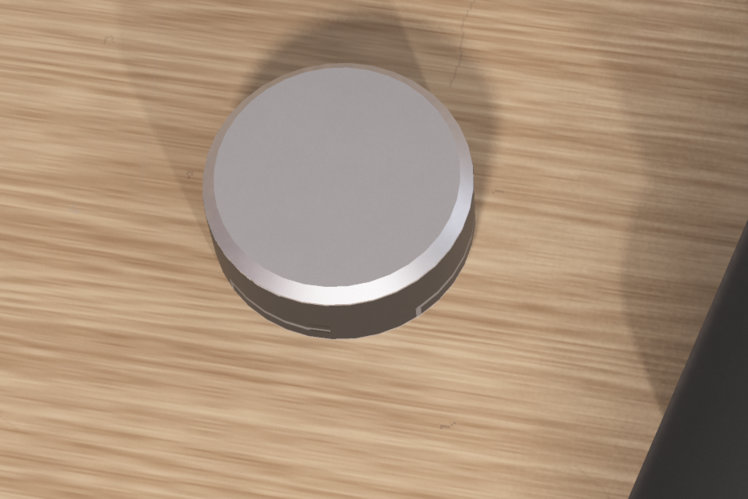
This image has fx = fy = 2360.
Q1. Could you estimate how far the can located at column 340, row 200 is from the camera?
A1. 73.1 cm

Q2. At what distance from the camera does the spot at pixel column 117, row 309 appear?
A2. 75.7 cm

Q3. What's the camera depth reading for the spot at pixel column 378, row 362?
A3. 74.4 cm

